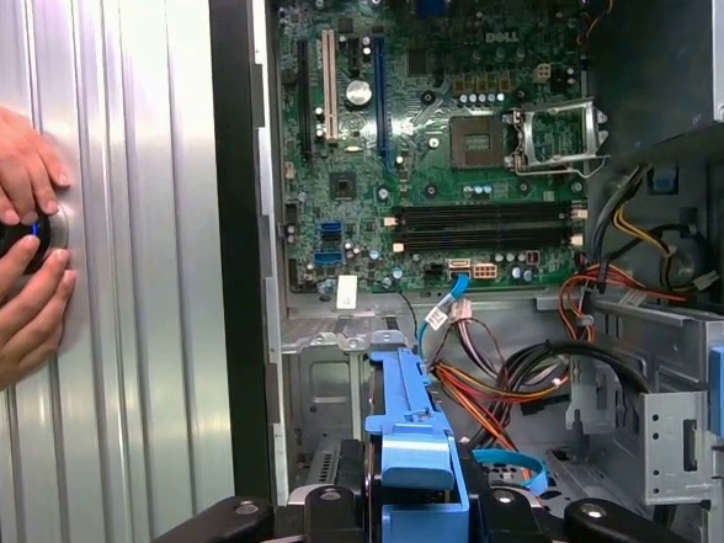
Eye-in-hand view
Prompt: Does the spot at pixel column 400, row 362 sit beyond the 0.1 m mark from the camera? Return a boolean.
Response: true

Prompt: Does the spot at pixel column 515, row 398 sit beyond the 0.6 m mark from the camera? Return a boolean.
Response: false

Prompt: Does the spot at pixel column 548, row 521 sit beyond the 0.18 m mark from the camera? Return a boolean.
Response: false

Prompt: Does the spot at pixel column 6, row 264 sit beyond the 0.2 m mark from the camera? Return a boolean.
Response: true

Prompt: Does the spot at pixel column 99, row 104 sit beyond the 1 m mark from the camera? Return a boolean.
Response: false

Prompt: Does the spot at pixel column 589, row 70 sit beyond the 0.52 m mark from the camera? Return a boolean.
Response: false

